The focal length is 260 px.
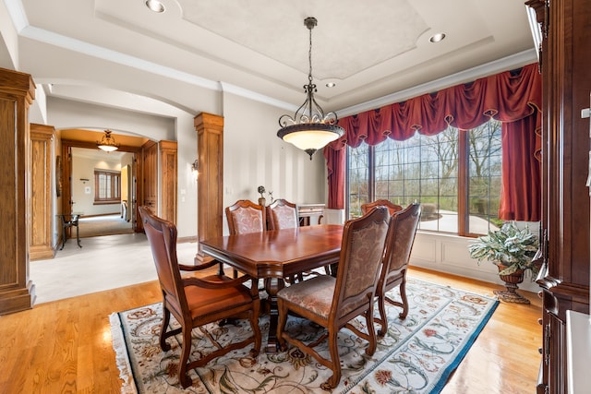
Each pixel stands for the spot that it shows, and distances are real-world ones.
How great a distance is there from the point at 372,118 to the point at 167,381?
4339 mm

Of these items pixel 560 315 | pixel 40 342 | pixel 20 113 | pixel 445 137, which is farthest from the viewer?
pixel 445 137

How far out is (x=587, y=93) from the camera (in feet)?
2.56

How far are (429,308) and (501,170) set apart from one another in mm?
2039

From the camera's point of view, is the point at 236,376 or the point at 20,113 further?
the point at 20,113

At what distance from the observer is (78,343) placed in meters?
1.95

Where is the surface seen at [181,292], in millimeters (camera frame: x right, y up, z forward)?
(-658, -549, 1482)

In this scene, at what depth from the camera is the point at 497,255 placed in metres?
2.76

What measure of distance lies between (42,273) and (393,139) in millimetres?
5522

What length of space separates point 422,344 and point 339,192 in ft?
11.2

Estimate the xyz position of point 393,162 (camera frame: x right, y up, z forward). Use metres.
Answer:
(1.71, 0.59, 4.46)

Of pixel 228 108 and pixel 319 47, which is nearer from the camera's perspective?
pixel 319 47

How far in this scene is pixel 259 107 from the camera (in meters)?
4.39

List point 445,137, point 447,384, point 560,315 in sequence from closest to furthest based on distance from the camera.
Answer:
1. point 560,315
2. point 447,384
3. point 445,137

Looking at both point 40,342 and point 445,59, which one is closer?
point 40,342

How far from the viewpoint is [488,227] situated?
3.41 m

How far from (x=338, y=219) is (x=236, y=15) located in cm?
382

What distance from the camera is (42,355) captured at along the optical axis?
1.80m

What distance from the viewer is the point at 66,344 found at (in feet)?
6.34

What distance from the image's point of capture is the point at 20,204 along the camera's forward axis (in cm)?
247

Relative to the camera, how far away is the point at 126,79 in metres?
3.10

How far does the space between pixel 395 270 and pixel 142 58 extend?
371 centimetres

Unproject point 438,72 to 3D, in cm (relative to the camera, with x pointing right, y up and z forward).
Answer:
(192, 168, 346)
